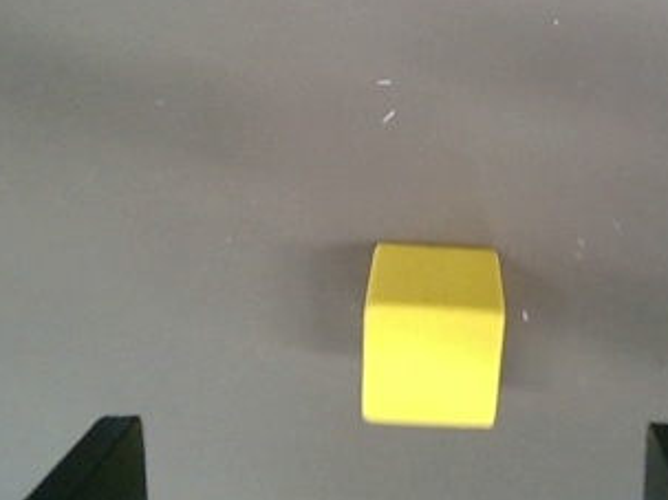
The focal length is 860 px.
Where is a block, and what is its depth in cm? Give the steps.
Position in the image: (433, 329)
Edges: (428, 426), (438, 248)
Apparent size = sqrt((438 - 428)^2 + (426 - 248)^2) = 178 px
Physical size ≈ 6.6 cm
Depth = focal length * physical size / apparent size = 860 * 6.6 / 178 = 31.9 cm
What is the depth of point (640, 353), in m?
0.36
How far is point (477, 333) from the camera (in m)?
0.30
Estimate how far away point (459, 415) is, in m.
0.31
